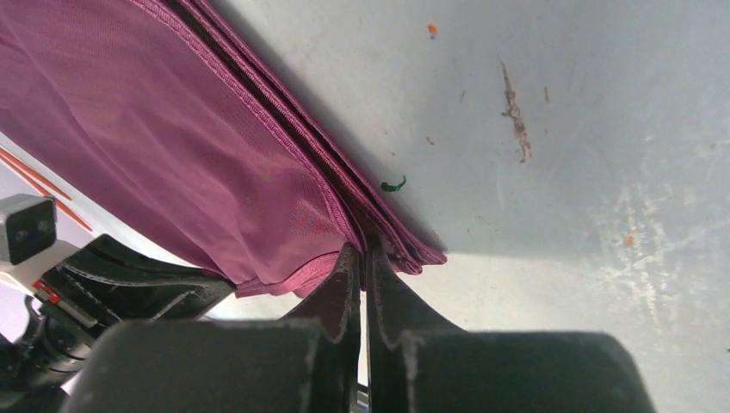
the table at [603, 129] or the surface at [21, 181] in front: The table at [603, 129].
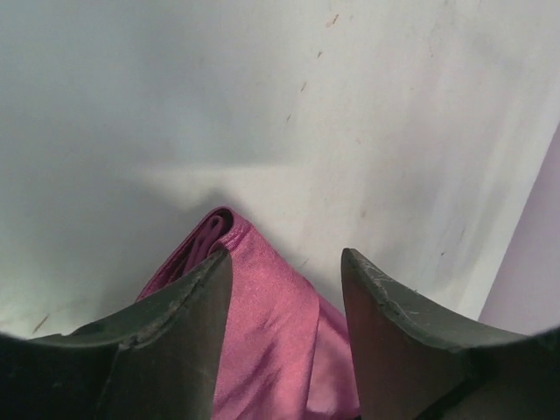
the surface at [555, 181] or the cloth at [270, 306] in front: The cloth at [270, 306].
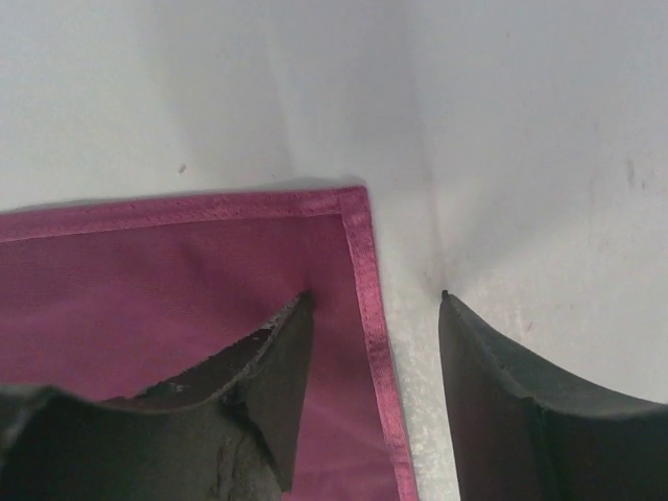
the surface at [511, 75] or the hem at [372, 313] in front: The surface at [511, 75].
